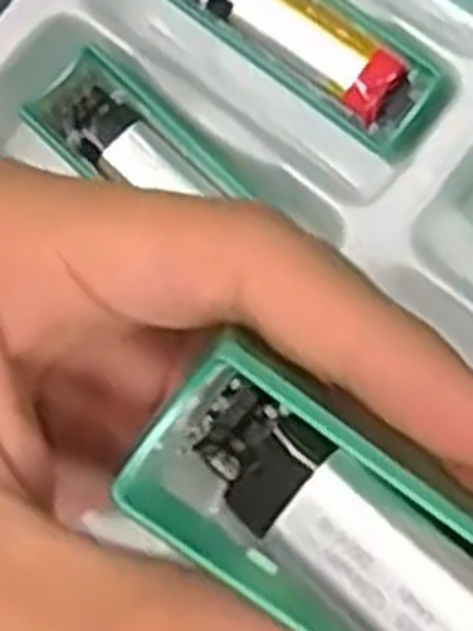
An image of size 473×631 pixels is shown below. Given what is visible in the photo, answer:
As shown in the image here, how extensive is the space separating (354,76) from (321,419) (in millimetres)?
169

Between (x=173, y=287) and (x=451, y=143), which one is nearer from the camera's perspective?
(x=173, y=287)

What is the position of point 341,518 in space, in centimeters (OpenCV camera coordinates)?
(1.4, 2.7, 15.8)

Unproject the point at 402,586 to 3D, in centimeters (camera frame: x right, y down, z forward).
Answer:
(2.2, 3.5, 15.5)

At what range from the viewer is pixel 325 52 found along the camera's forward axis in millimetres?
310

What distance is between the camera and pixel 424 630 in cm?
15.3

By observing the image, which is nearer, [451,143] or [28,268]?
[28,268]

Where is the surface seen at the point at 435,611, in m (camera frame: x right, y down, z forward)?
(0.026, 0.038, 0.153)

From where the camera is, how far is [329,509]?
0.519 feet

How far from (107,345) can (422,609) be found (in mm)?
66

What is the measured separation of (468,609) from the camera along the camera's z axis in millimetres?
153

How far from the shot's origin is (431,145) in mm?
298

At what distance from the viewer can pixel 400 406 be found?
16.0cm

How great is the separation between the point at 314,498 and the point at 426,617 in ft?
0.068

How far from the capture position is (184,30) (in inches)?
13.13

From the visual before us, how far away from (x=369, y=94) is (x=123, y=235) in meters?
0.157

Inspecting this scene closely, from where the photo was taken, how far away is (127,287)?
164mm

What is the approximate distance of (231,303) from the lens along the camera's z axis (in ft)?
0.531
